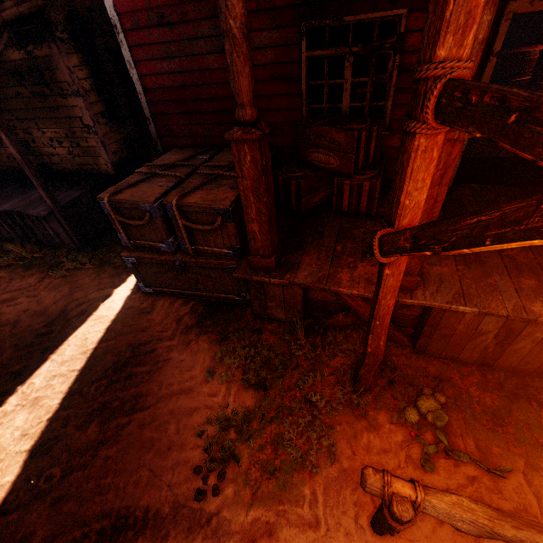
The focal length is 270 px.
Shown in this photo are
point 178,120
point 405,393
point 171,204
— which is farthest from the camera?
point 178,120

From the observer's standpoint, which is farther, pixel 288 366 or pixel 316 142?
pixel 316 142

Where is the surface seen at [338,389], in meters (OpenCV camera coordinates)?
(0.79, 1.40, 3.23)

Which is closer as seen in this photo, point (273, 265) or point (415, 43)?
point (273, 265)

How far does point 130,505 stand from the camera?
2.65 meters

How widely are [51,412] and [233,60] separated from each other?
4427 millimetres

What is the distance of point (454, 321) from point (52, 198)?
703 centimetres

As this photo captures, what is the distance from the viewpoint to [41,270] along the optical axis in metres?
5.72

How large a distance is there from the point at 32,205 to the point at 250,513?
693 centimetres

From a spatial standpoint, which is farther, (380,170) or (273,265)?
(380,170)

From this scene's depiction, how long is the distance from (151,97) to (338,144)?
13.2 ft

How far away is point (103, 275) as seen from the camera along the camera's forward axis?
5414 mm

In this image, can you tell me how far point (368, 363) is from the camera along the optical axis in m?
2.73

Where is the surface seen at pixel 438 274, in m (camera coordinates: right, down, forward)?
(1.96, 0.03, 3.19)

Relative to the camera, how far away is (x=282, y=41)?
417 cm

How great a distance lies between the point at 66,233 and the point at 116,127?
9.46 feet

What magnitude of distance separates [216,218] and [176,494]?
302 centimetres

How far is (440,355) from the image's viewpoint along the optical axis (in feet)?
11.2

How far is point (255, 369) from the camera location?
357 cm

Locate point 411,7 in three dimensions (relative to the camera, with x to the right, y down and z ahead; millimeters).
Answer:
(1827, -3439, 3533)

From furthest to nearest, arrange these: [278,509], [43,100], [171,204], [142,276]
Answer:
[43,100] > [142,276] > [171,204] > [278,509]

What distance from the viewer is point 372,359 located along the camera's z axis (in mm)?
2688

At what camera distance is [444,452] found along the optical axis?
2730 millimetres
